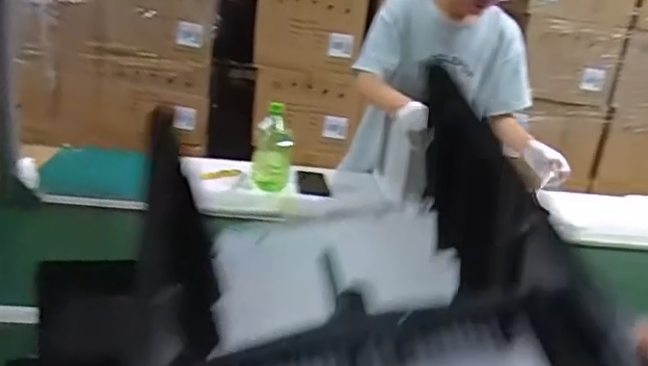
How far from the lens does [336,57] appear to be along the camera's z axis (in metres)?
2.588

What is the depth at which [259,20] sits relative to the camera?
8.038 feet

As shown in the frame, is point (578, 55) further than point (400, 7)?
Yes

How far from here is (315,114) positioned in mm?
2627

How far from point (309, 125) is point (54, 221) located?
59.89 inches

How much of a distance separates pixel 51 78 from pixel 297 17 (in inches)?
41.89

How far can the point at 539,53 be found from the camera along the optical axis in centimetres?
276.8

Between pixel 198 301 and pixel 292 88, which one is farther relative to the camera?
pixel 292 88

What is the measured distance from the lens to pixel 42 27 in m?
2.375

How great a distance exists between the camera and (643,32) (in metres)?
2.578

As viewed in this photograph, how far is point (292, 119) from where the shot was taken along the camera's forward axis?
2661 millimetres

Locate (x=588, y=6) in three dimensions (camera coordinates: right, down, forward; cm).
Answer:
(111.0, -73.9, 260.1)

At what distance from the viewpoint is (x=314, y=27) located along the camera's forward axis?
2.472 metres

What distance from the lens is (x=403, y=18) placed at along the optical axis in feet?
4.918

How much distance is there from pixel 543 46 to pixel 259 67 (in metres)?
1.267

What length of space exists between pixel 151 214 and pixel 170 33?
7.530 feet

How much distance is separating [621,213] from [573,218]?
0.163 m

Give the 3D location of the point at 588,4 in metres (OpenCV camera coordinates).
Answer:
(1.110, -0.748, 2.600)

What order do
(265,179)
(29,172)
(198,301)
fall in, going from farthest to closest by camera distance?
(265,179), (29,172), (198,301)

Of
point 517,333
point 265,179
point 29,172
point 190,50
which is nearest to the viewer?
point 517,333

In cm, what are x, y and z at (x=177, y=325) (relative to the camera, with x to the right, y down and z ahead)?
(-7.4, 7.1, 31.0)

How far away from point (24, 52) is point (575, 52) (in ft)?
7.539
